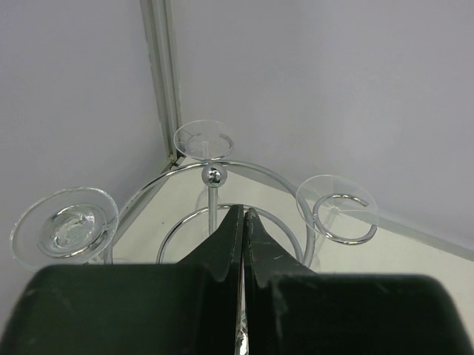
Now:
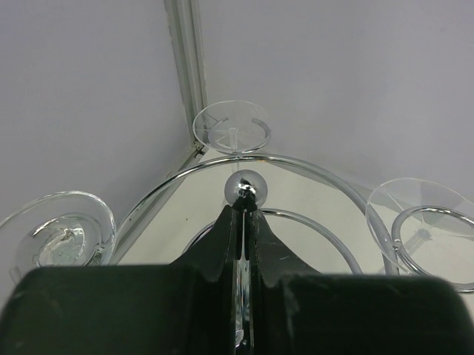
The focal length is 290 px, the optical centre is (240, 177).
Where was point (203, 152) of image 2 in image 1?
[177, 164]
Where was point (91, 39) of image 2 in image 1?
[84, 66]
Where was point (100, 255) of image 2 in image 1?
[106, 232]
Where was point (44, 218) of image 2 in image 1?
[61, 207]
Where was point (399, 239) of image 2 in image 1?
[316, 214]
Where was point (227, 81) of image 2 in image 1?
[199, 102]
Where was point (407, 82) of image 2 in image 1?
[345, 106]
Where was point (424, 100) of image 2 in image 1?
[359, 121]
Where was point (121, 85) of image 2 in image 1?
[107, 104]
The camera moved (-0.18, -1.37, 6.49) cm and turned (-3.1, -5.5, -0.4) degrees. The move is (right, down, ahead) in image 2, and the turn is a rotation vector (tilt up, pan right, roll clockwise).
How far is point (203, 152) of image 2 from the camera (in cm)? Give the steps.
Same point in image 1: (177, 164)
Lens distortion: small
Corrected for the turn = (177, 164) rotated by (3.1, 5.5, 0.4) degrees = (206, 148)
Shift in y = 148 − 152 = -4 px, too small to triangulate
Depth by eye ≈ 54.8 cm
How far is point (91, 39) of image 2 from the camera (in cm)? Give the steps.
Same point in image 1: (84, 66)
Lens distortion: small
Corrected for the turn = (84, 66) rotated by (3.1, 5.5, 0.4) degrees = (116, 52)
Shift in x = 116 − 91 = 25 px
Pixels from centre = 116 − 240 = -124 px
Depth = (focal length × move right − pixels from centre × move ahead) / shift = (290 × (-0.18) − (-124) × 6.49) / 25 = (-52.2 − (-804.76)) / 25 = 752.56 / 25 = 30.1 cm
